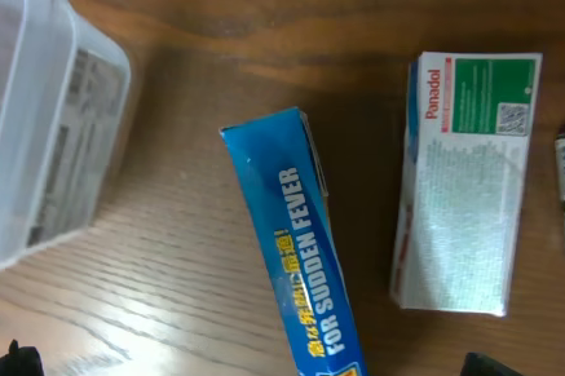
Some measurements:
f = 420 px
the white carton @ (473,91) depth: 18.4 cm.
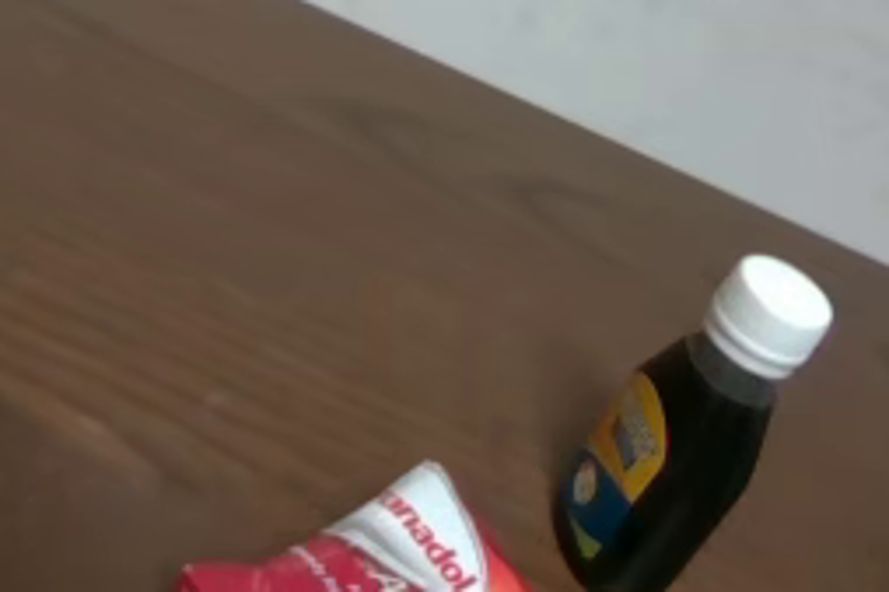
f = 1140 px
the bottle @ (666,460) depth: 32.2 cm.
